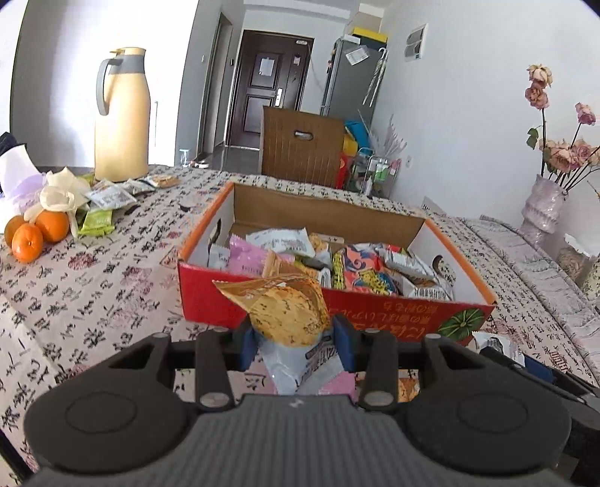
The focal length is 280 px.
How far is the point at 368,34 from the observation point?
2430 millimetres

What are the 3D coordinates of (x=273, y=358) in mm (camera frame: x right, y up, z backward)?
(-12, -53, -128)

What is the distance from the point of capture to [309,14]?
3353 mm

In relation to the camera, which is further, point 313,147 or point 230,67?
point 230,67

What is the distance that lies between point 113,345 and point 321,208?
0.347 meters

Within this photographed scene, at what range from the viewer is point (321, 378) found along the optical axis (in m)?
0.128

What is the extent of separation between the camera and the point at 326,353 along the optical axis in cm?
13.1

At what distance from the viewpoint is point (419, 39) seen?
65.03 inches

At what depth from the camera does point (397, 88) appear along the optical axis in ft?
7.089

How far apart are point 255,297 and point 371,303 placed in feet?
0.444

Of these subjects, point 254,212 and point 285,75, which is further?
point 285,75

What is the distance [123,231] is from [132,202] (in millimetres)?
112

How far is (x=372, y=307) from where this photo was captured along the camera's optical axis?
0.788 feet

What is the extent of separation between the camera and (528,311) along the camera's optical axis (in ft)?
1.230

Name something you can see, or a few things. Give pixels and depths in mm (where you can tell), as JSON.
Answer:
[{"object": "red box", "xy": [338, 308]}, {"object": "orange cracker packet", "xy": [283, 311], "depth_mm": 133}]

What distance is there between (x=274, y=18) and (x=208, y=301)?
16.459 ft

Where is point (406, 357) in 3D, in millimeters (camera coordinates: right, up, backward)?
(40, -40, -93)

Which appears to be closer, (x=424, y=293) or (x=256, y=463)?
(x=256, y=463)
